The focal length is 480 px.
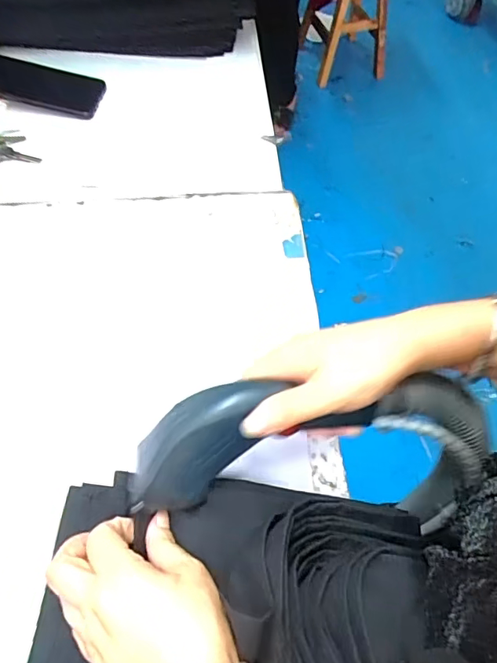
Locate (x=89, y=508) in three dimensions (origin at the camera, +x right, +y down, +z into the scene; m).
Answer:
(-0.120, 0.134, 0.363)

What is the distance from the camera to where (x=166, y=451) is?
13.02 inches

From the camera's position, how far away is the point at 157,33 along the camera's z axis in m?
0.65

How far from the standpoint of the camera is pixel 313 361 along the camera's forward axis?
12.75 inches

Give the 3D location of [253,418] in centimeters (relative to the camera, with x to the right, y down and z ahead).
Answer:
(0.3, 5.7, 31.9)

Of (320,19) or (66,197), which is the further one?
(320,19)

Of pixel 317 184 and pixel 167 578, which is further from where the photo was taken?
pixel 317 184

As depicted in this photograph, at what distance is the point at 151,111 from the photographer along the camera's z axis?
66.6 cm

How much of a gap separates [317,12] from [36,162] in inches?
78.23

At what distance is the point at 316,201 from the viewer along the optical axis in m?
1.79

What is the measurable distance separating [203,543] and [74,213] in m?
0.39

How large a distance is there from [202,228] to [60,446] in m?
0.32

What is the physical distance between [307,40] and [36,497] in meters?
2.32

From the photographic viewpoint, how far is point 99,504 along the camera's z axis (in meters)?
0.36

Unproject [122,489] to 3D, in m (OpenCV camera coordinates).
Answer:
(-0.096, 0.120, 0.366)

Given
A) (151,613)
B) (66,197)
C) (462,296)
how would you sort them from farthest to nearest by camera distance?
(462,296) > (66,197) > (151,613)

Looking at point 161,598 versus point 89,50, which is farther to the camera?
point 89,50

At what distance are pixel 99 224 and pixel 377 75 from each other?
7.519 ft

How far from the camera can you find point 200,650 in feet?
0.88

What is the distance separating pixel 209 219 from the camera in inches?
20.94

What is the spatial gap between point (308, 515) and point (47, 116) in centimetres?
57.5

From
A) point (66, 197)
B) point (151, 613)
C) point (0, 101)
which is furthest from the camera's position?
point (0, 101)

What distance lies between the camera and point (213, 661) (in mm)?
267
